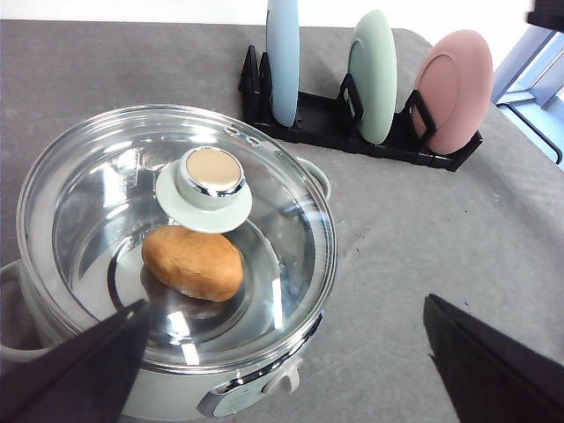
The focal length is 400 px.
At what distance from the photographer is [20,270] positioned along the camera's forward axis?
0.271 m

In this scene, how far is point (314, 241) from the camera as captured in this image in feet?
1.210

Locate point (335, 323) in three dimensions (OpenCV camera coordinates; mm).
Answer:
(49, 133, 471)

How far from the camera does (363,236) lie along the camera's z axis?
57.4 centimetres

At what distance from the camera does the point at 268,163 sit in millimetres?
393

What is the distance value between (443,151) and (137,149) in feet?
1.717

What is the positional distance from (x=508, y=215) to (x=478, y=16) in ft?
2.370

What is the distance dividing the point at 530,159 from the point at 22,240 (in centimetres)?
94.9

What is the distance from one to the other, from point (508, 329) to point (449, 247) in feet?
0.449

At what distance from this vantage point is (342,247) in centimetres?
54.9

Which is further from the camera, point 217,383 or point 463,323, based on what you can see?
point 217,383

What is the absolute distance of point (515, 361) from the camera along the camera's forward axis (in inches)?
3.40

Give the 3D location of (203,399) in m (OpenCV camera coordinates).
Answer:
(-0.064, 0.134, 0.285)

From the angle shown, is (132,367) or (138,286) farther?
(138,286)

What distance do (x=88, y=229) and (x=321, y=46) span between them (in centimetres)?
69.2

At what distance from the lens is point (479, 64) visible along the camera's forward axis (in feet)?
1.901

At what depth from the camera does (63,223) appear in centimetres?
31.2

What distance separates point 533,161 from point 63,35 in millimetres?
935

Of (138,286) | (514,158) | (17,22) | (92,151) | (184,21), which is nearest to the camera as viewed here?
(92,151)

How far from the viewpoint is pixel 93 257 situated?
369 millimetres

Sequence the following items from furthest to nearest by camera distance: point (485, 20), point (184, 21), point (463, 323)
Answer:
point (485, 20), point (184, 21), point (463, 323)

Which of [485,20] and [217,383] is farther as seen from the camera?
[485,20]

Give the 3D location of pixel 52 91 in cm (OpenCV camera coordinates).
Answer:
(-32.8, -16.3, 54.7)
